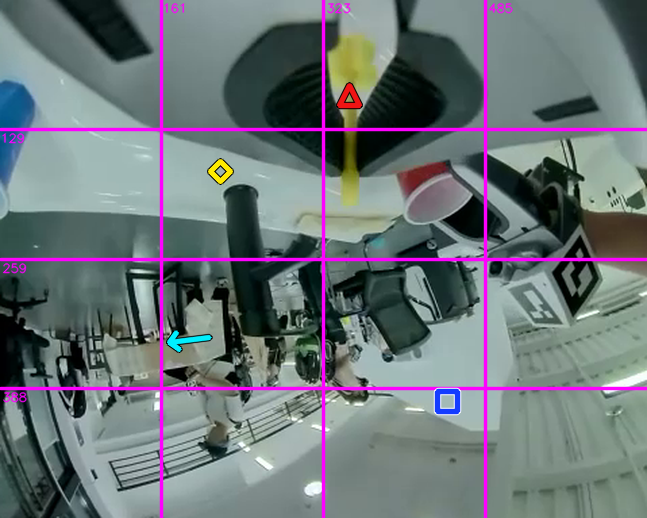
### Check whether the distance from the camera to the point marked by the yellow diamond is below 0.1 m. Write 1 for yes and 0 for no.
0

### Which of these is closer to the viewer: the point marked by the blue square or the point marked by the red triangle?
the point marked by the red triangle

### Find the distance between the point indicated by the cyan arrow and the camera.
1.09 m

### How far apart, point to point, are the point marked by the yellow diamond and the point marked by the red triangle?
0.18 m

